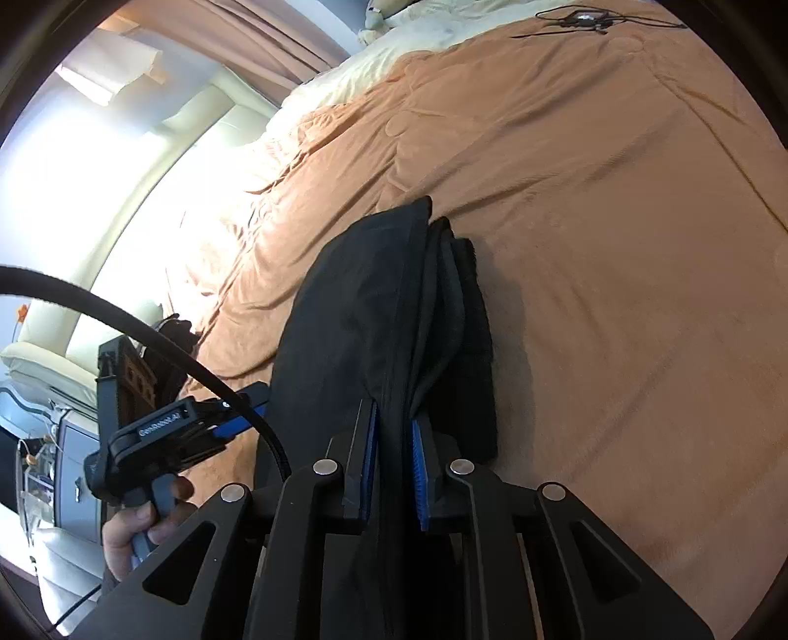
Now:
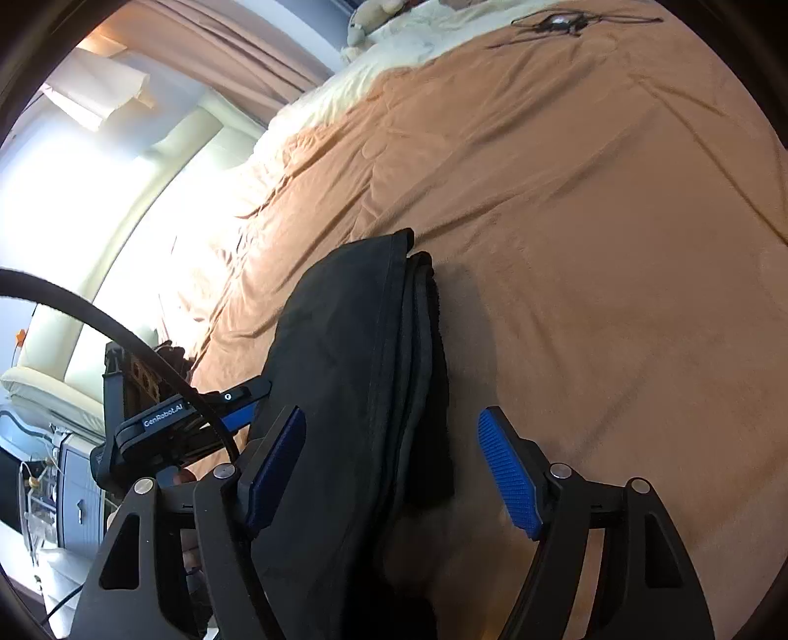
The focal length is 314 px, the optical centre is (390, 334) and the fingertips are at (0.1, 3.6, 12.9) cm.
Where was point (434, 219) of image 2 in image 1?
[469, 194]
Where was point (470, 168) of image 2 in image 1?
[502, 149]
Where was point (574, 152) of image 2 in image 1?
[606, 141]
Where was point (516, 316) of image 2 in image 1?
[557, 288]
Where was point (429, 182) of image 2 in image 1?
[460, 160]
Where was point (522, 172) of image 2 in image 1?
[556, 155]
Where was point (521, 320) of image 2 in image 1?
[562, 292]
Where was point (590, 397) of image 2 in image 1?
[630, 366]
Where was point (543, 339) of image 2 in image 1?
[585, 311]
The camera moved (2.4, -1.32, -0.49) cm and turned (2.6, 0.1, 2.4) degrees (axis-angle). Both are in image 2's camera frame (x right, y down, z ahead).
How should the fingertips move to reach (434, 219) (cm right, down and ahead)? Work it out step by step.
In image 1: (469, 194)
Lens distortion: too large to triangulate
Depth by eye ≈ 25.3 cm
Right of the camera ≈ 3.7 cm
Down from the camera ≈ -9.8 cm
Offset = (right, down, depth) - fingertips = (3.7, -9.8, 25.3) - (0.1, 3.6, 12.9) = (3.6, -13.4, 12.4) cm
Would closing now pinch that exact spot? no
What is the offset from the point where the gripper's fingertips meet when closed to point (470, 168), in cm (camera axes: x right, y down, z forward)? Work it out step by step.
In image 1: (502, 149)
Lens distortion: too large to triangulate
Depth by eye ≈ 25.7 cm
Right of the camera ≈ 7.5 cm
Down from the camera ≈ -15.6 cm
Offset = (right, down, depth) - fingertips = (7.5, -15.6, 25.7) - (0.1, 3.6, 12.9) = (7.4, -19.2, 12.8) cm
Would closing now pinch that exact spot? no
